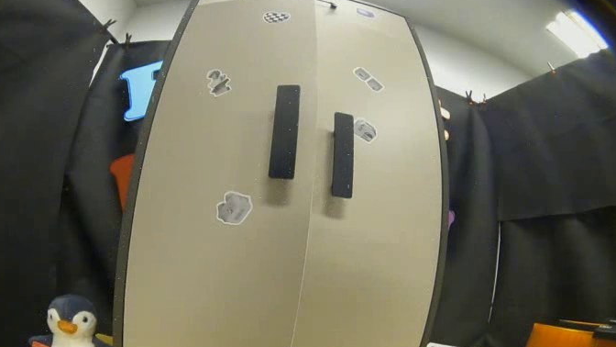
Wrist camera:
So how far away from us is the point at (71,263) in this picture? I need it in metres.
Estimated at 0.783m.

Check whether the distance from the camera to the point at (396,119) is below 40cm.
No.

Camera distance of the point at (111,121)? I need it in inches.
About 39.1in from the camera.

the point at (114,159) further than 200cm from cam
No.

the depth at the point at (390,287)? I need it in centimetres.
Somewhere near 40.7cm.

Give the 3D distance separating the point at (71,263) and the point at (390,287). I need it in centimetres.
I'd say 106.3cm.

